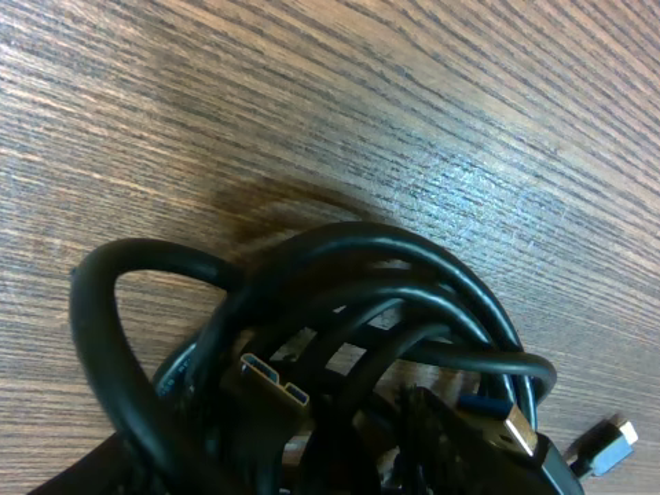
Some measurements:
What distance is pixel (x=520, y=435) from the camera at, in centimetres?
Its depth is about 10.0 cm.
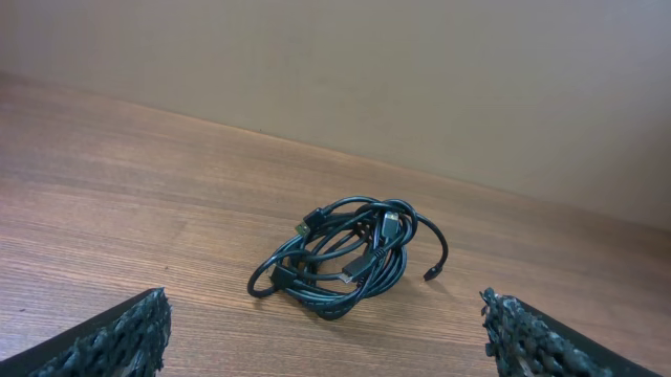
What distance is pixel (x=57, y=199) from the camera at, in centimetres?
Its depth is about 33.1 cm.
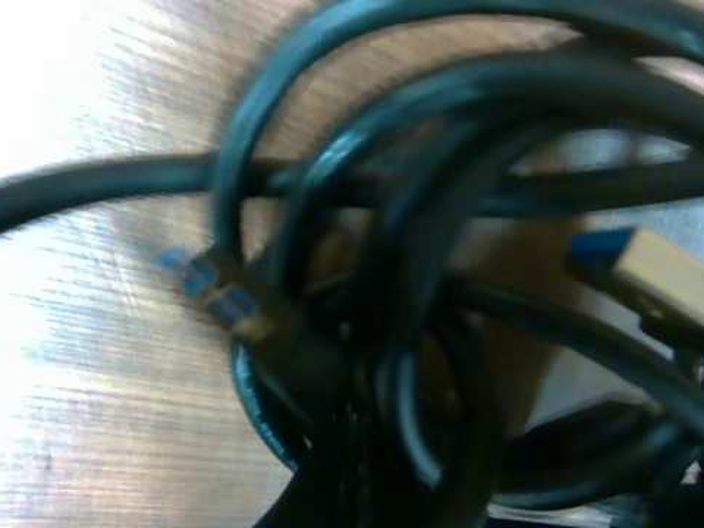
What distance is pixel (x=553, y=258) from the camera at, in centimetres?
Its depth is about 10.9 cm.
